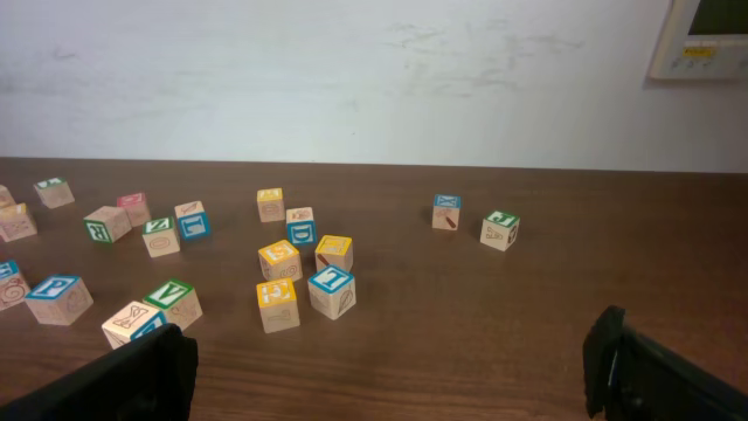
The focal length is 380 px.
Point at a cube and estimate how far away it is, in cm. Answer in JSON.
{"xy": [59, 299], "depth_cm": 31.6}
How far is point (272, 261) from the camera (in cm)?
35.4
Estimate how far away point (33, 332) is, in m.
0.323
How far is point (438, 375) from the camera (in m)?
0.280
